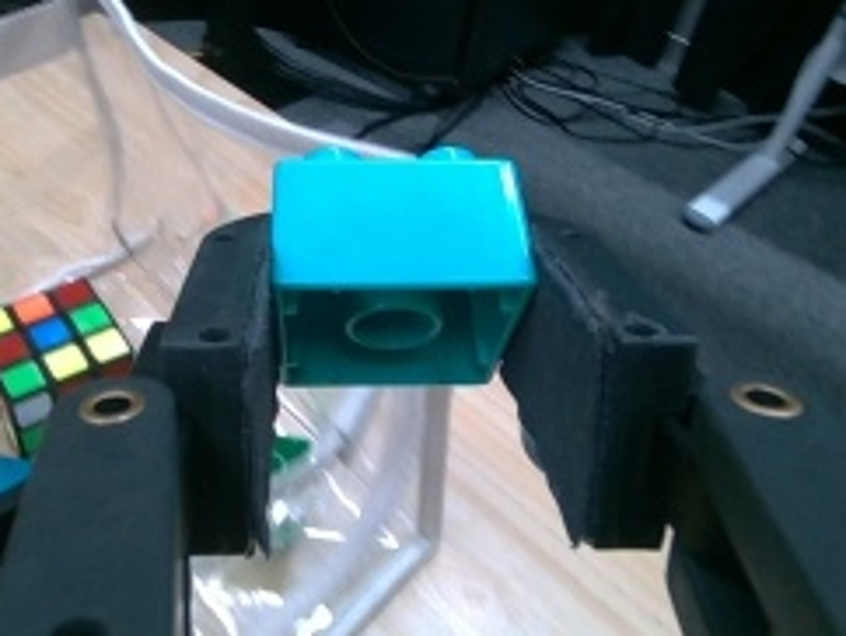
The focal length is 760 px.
Trading the positions of the colour cube at 47,354 and the teal block at 396,270, which of them, the teal block at 396,270 or the colour cube at 47,354, moves to the left?
the teal block
If a background remover erased everything farther away than the nearer of the colour cube at 47,354 and the teal block at 396,270, would the colour cube at 47,354 survive?
no
Suppose the teal block at 396,270 and the colour cube at 47,354 traded spots. Would the teal block at 396,270 then be nearer the camera than the colour cube at 47,354?
no
Which edge of the image, left or right, should be trimmed inward to remove the colour cube at 47,354 while keeping the teal block at 396,270?
left
